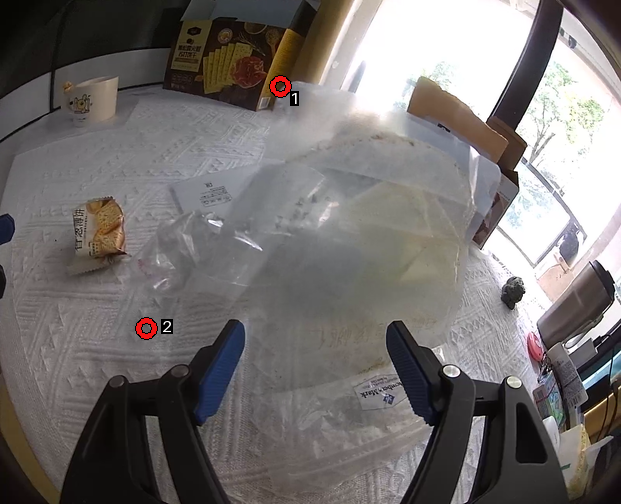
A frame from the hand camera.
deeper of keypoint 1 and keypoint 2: keypoint 1
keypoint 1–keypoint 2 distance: 0.584 m
